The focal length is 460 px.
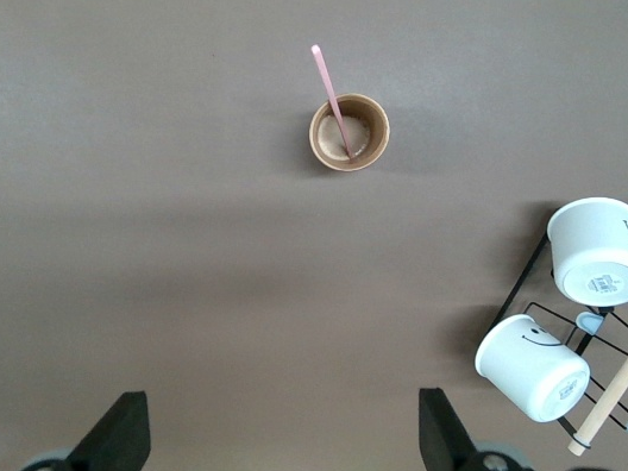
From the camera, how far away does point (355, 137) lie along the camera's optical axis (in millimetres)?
575

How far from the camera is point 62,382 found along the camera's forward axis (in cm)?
67.5

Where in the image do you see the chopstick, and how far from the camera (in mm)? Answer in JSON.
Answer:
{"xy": [331, 95], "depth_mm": 447}

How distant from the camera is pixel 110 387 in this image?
0.67 metres

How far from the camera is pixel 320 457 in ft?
2.25

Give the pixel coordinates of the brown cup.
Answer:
(351, 133)

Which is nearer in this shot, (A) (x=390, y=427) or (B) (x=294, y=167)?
(B) (x=294, y=167)

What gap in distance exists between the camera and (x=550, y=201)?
0.60 m

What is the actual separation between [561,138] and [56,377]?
0.77 meters

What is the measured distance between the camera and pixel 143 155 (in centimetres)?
60.2

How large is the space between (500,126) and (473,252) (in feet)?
0.55

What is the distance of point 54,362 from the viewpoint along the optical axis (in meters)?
0.67

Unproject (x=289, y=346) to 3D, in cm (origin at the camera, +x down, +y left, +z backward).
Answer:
(15.7, 3.4, -65.2)

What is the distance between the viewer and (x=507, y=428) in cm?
66.7

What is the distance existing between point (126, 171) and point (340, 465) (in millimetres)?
522

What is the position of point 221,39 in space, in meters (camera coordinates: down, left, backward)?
(-0.244, 0.115, -0.569)

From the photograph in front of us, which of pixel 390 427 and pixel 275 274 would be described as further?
pixel 390 427

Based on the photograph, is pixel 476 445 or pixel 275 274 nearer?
pixel 275 274

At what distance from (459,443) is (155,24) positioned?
59.9cm
